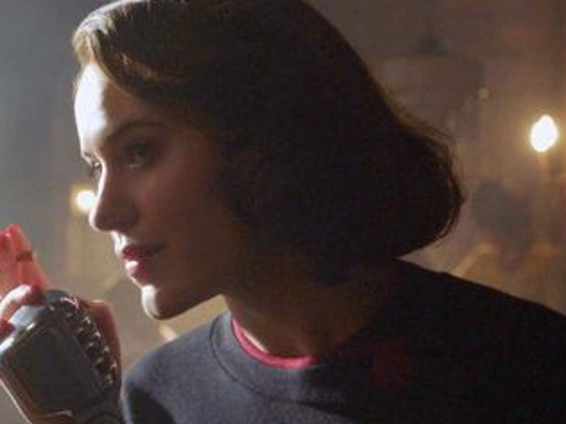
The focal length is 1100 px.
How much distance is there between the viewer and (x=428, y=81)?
218cm

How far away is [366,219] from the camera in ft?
2.95

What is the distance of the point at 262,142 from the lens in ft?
2.90

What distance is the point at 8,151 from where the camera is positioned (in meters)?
2.19

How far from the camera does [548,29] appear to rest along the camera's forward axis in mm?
2145

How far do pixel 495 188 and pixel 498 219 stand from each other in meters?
0.07

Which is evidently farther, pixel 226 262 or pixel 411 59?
pixel 411 59

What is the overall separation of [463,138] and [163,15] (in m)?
1.34

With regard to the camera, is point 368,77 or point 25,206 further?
point 25,206

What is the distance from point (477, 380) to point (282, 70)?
0.29 m

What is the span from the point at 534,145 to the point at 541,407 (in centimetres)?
136

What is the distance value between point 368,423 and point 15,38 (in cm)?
161

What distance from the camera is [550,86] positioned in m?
2.15

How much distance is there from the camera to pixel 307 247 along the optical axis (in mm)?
893

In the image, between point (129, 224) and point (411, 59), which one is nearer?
point (129, 224)

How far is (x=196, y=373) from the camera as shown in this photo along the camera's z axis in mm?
961

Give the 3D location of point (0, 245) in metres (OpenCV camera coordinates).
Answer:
(-0.23, 0.03, 0.89)

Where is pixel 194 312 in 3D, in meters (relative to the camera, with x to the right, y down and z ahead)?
(-0.16, 0.18, 1.99)

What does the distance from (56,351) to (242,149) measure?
8.7 inches

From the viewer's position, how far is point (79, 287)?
215 cm

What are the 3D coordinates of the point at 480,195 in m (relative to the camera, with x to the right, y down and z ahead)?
(0.37, -0.03, 2.10)
